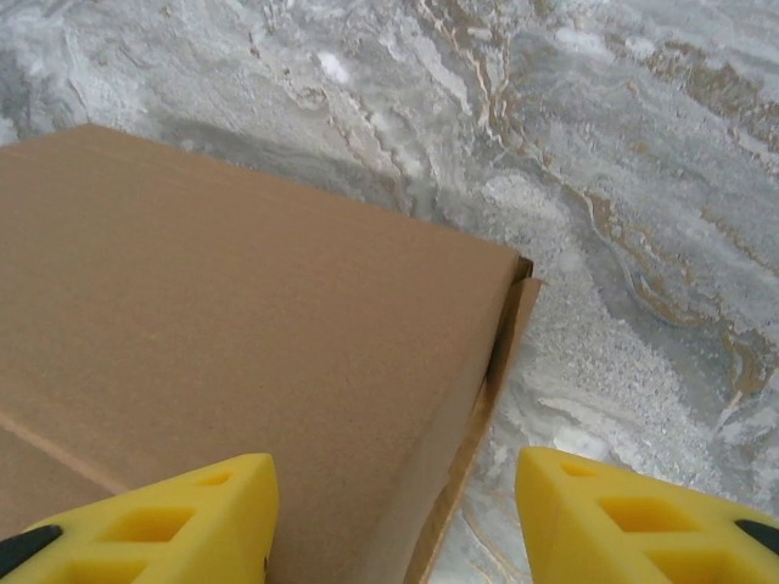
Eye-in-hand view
(1) Where along the depth axis is the cardboard @ [203, 310], counting from the camera? Tell me briefly.
Solution: 15.8 centimetres from the camera.
(2) Left or right: which way must the jaws travel to line up with the cardboard @ [203, 310]? Tell me briefly.
Solution: Left, as far as I can tell.
